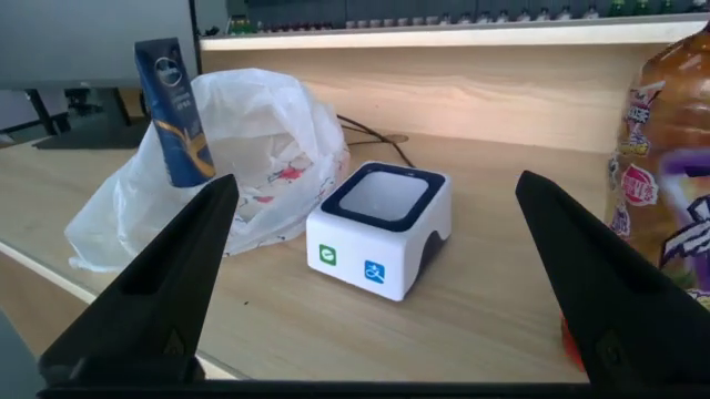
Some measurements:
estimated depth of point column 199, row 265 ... 9.0 centimeters
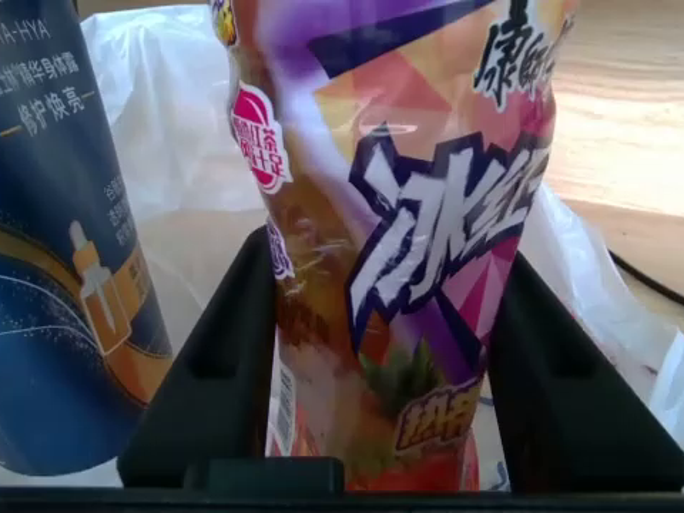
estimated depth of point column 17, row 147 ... 9.5 centimeters
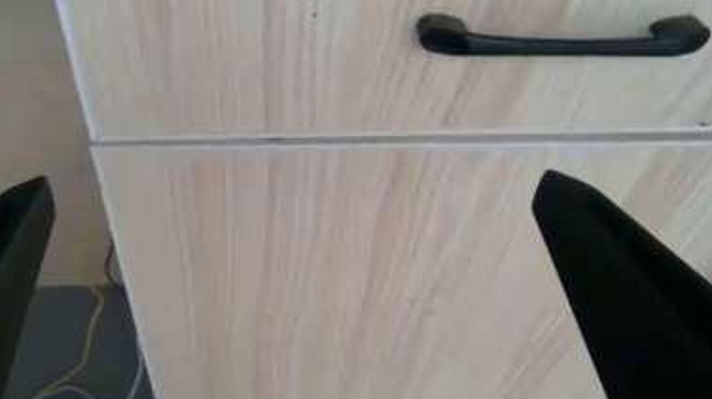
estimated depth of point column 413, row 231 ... 44.6 centimeters
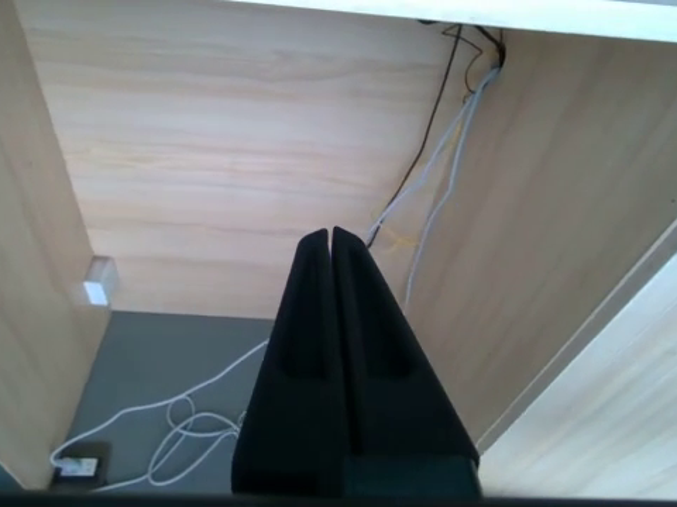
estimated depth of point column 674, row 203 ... 42.2 centimeters
